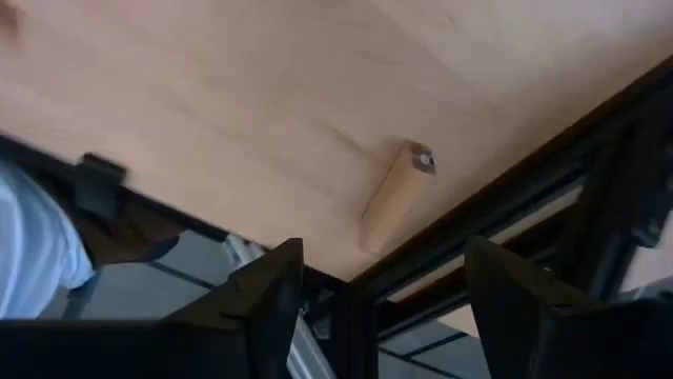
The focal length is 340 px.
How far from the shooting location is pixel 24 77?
179 millimetres

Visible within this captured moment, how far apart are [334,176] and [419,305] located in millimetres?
142

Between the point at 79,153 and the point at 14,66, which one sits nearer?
the point at 14,66

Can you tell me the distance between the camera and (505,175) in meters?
0.197

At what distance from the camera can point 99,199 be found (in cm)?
23.4

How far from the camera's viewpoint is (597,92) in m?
0.159

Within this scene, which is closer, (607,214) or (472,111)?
(607,214)

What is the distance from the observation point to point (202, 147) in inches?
8.00

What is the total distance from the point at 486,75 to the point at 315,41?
8.0 centimetres

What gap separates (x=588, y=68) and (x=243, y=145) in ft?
0.581

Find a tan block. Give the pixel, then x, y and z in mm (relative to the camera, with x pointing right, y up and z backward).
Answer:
(394,195), at (34, -2, -203)

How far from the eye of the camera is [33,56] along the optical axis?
170 mm

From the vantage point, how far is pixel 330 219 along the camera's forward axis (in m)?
0.240

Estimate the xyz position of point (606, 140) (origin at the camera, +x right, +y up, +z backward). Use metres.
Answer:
(0.126, 0.024, -0.158)

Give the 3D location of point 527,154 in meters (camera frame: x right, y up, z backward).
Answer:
(0.104, 0.021, -0.187)

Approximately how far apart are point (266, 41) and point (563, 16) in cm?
12.6

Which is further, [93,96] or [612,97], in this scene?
[93,96]

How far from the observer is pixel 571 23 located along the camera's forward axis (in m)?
0.140
